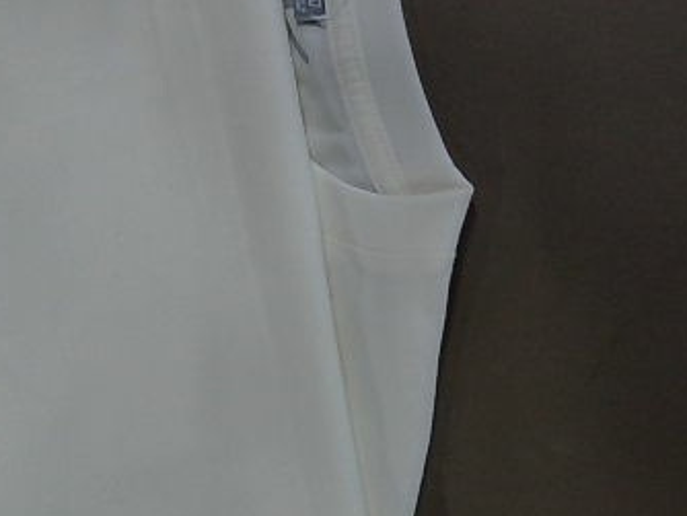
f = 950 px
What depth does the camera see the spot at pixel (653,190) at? Approximately 11.4 in.
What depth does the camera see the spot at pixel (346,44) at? Approximately 13.2 in.
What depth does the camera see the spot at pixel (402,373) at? Approximately 12.5 in.
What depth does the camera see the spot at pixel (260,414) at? Approximately 13.2 in.
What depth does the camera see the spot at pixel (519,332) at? Approximately 11.9 in.
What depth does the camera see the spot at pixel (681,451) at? Approximately 11.0 in.
